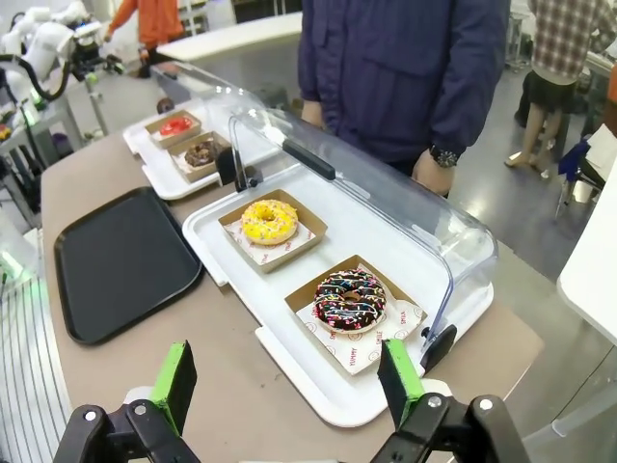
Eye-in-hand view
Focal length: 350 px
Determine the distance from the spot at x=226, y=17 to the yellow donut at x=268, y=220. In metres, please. Roughly 3.607 m
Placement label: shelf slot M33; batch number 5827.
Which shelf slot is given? The shelf slot is M33.
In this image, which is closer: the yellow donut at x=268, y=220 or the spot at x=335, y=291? The spot at x=335, y=291
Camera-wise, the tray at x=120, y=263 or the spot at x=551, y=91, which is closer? The tray at x=120, y=263
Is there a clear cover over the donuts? Yes, there is
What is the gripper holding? Nothing
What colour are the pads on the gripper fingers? Bright green
